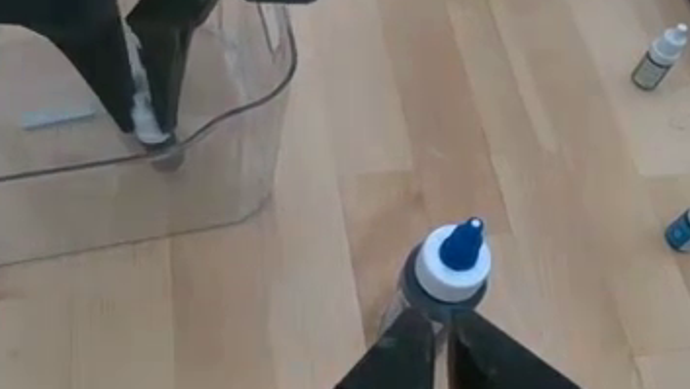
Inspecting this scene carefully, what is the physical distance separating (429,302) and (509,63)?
22.7cm

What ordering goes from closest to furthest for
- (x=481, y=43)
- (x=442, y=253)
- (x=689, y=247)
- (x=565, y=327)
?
1. (x=442, y=253)
2. (x=565, y=327)
3. (x=689, y=247)
4. (x=481, y=43)

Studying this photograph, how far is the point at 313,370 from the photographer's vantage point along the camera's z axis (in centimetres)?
29.5

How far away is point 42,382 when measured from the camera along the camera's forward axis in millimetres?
283

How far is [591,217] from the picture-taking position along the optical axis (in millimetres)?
355

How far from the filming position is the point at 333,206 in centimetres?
34.6

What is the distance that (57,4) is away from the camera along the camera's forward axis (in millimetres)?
241

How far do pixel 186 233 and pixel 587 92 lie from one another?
0.265m

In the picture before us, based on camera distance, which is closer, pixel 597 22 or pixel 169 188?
pixel 169 188

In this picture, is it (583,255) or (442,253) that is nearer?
(442,253)

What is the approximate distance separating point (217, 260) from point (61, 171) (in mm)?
92

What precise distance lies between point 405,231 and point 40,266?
18.3 cm

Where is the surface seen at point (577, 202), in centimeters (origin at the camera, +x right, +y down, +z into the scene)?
(13.4, 0.5, 36.0)

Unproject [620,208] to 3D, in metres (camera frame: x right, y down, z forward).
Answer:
(0.160, 0.008, 0.361)

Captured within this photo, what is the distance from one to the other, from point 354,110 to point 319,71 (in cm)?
3.6

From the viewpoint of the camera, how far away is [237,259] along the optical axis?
0.323 m

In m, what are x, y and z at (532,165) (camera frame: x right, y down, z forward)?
(0.111, -0.017, 0.372)

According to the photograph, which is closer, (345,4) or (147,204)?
(147,204)

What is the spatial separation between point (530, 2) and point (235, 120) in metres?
0.283

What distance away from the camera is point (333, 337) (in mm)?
305

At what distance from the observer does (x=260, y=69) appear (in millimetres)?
392

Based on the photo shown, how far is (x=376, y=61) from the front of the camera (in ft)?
1.333

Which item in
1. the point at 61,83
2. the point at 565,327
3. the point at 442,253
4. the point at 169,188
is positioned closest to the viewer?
the point at 442,253
